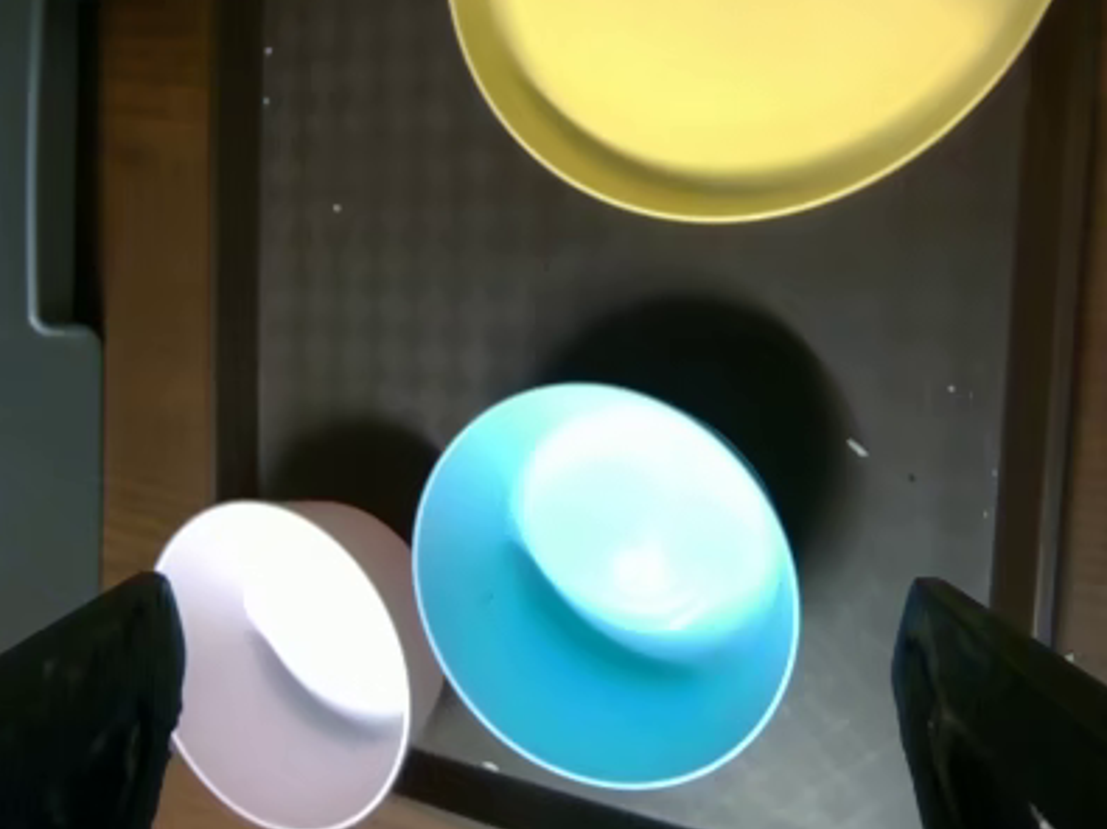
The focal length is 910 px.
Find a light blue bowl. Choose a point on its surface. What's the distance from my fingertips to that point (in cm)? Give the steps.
Where the fingertips would meet: at (525, 657), depth ≈ 9.5 cm
Light blue bowl: at (601, 553), depth ≈ 31.2 cm
Ahead = object depth − fingertip depth = 31.2 − 9.5 = 21.7 cm
Right of the fingertips ≈ 2.6 cm
Down from the fingertips ≈ 4.4 cm
Distance = √(ahead² + right² + down²) = √(21.7² + 2.6² + 4.4²) = 22.3 cm
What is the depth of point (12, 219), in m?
0.37
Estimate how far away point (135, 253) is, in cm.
40.0
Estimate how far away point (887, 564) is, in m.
0.28
